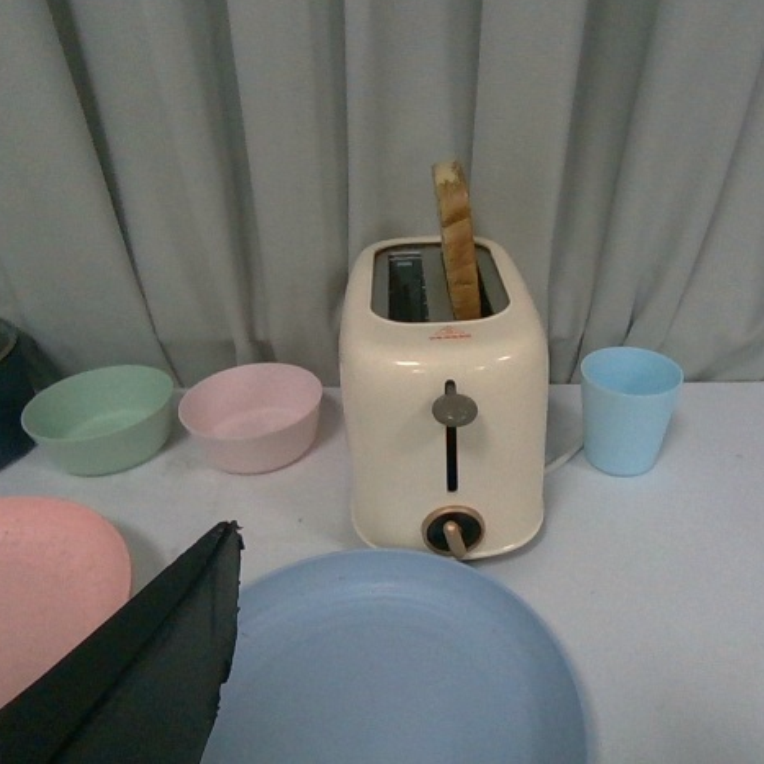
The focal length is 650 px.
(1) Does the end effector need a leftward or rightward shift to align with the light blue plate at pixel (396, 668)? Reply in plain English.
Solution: Pretty sure it's left.
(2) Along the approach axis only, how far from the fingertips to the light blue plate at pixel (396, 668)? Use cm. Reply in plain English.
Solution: 15.9 cm from the fingertips.
